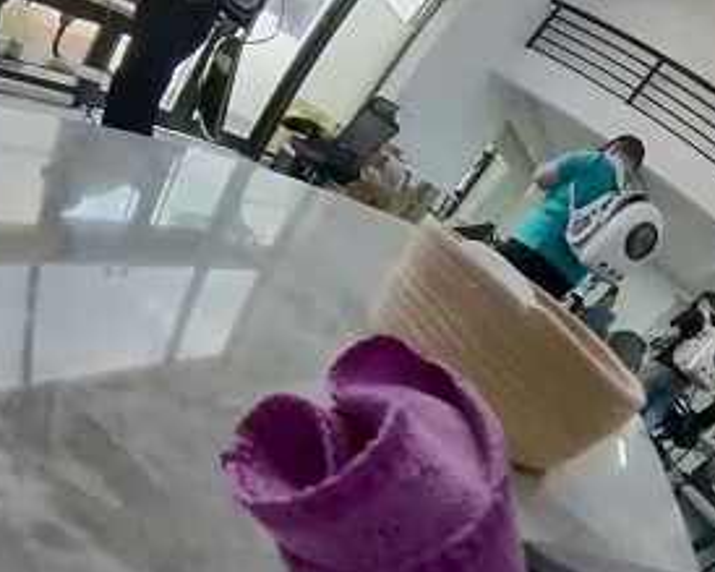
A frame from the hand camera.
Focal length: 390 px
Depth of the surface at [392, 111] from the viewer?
Looks like 133.9 inches.
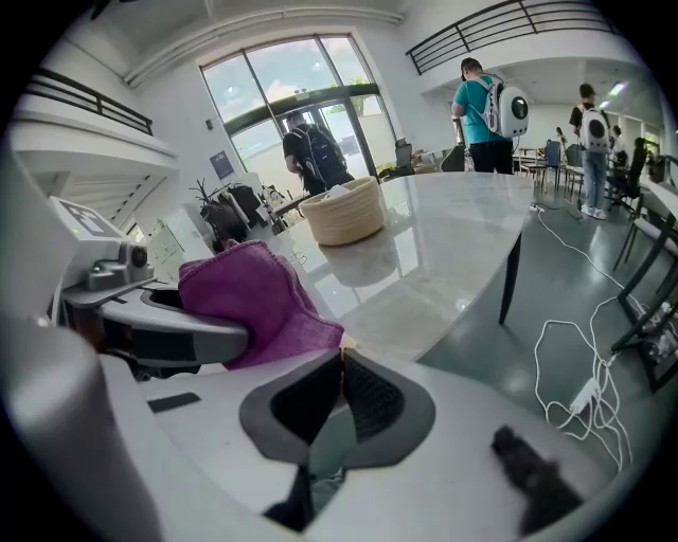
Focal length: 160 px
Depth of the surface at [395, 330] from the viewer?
Looks like 5.2 inches.
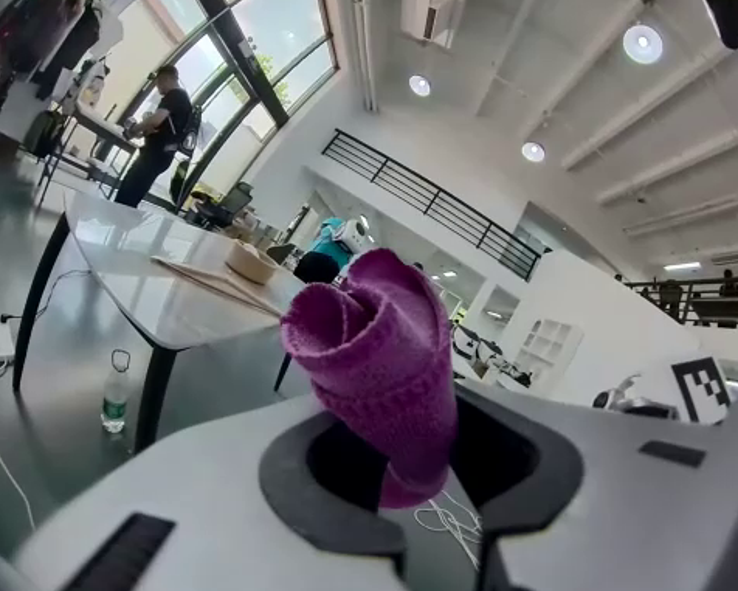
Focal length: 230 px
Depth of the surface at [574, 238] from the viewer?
Looks like 193.6 inches.
